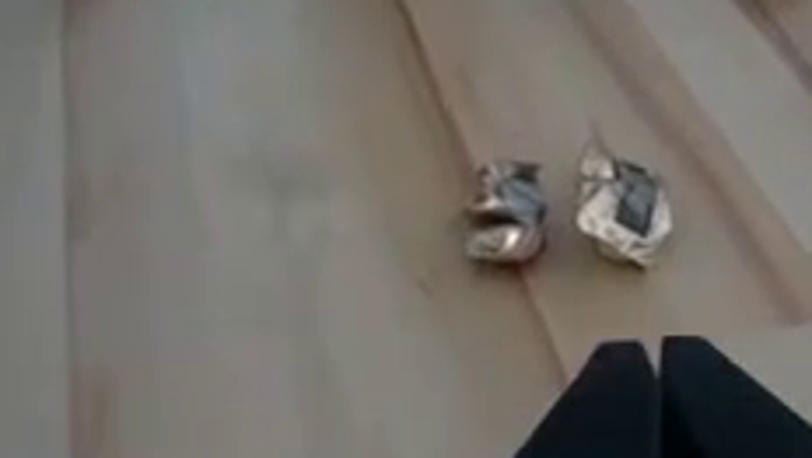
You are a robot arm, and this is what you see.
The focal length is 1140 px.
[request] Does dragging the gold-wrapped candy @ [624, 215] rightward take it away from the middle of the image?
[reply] Yes.
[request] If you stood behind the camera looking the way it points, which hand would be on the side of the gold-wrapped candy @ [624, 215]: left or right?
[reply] Right.
